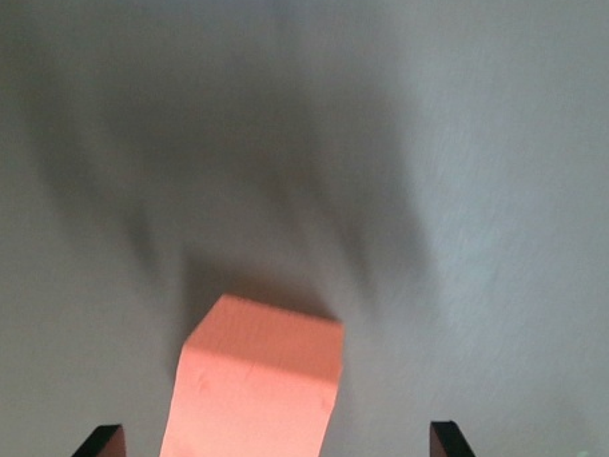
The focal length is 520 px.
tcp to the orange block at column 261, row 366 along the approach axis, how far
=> approximately 0.022 m
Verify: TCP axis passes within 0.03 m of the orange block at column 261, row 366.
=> yes
